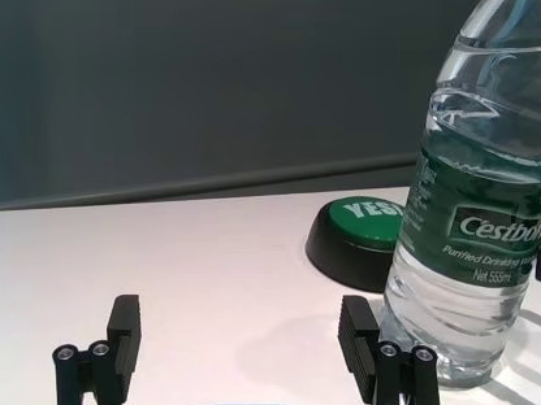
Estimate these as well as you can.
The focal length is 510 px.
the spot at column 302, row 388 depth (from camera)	0.264 m
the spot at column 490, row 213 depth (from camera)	0.230 m
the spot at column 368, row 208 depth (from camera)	0.369 m
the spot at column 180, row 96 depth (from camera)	0.836 m
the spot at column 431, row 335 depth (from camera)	0.262 m
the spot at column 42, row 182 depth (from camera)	0.813 m
